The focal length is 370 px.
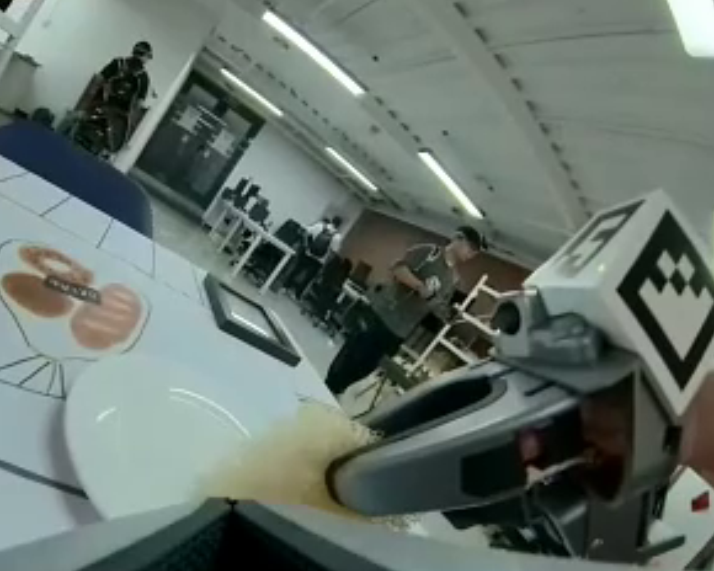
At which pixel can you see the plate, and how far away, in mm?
(151, 434), 160 mm

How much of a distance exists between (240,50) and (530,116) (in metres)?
3.29

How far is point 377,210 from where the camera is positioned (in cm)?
508.2

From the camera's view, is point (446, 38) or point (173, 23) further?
point (173, 23)

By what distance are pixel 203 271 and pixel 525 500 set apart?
497 mm

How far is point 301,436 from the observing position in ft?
0.51

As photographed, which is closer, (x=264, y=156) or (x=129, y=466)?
(x=129, y=466)

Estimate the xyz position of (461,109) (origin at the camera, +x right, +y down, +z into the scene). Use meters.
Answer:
(1.080, -1.701, 3.652)

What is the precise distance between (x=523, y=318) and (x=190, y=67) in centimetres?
492.2

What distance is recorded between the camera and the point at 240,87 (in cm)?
407.1

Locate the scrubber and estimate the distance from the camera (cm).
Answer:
[284, 463], 14.8 cm

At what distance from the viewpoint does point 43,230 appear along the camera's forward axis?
26.3 centimetres

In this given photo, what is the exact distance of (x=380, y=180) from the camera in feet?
16.34

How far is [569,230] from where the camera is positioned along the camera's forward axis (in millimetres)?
4145

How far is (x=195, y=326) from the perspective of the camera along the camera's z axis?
1.096ft

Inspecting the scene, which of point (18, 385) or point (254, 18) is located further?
point (254, 18)

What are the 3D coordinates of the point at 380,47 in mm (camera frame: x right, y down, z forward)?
(339, -2294, 3451)

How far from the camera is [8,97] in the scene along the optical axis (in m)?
2.94

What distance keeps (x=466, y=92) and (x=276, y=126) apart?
217.7cm
